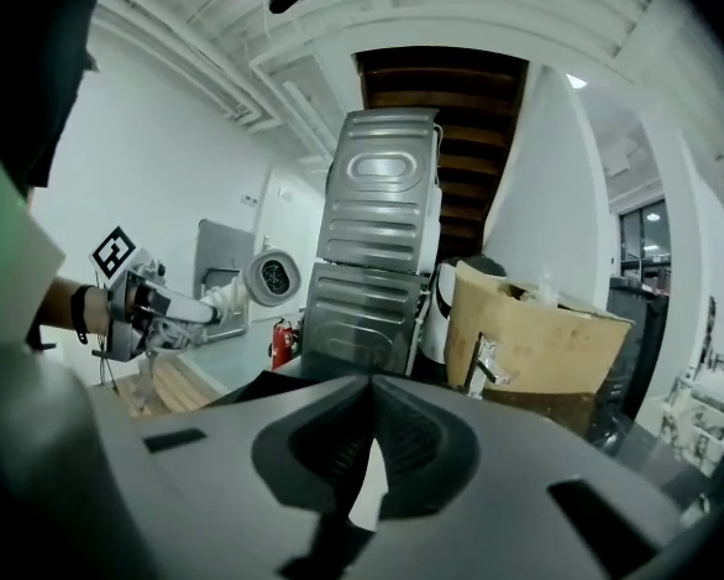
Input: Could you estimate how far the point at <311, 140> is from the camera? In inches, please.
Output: 75.4
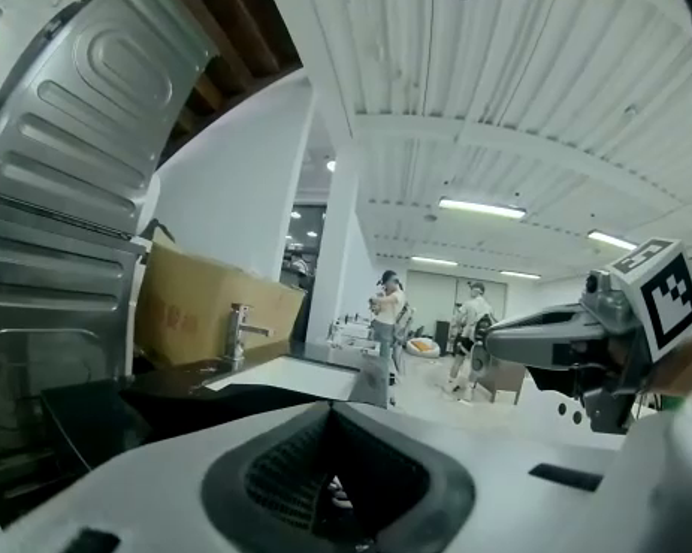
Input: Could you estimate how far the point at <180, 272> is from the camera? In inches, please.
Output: 27.2
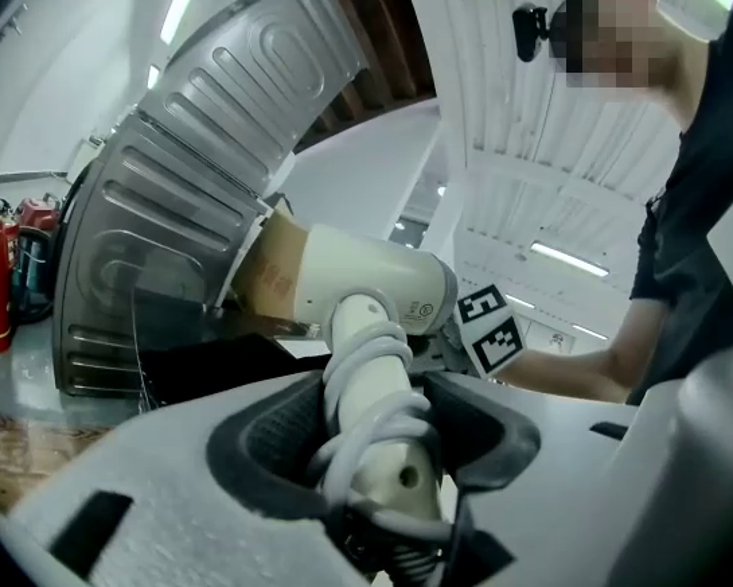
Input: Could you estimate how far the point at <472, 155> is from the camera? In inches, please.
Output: 68.1
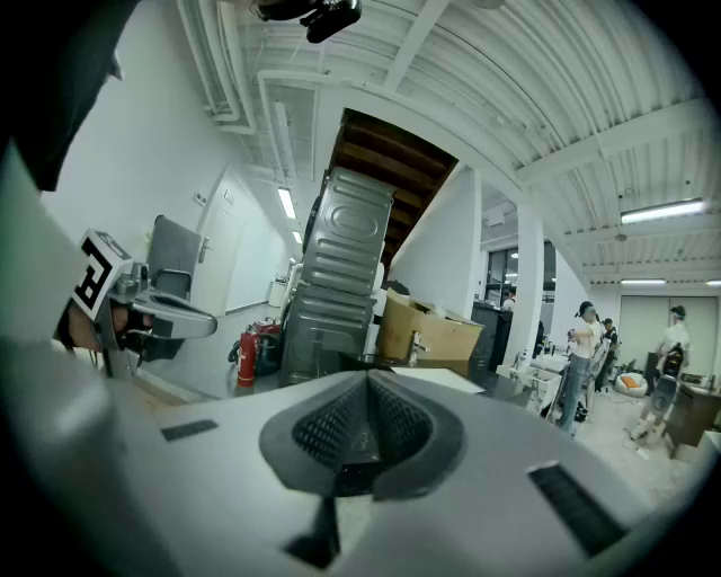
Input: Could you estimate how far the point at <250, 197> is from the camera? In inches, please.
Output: 97.7
